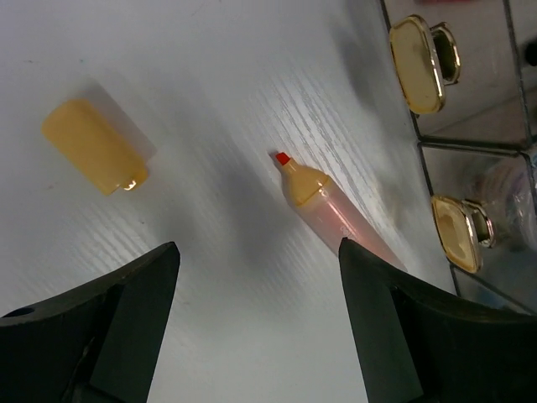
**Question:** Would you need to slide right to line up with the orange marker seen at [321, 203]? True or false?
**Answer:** true

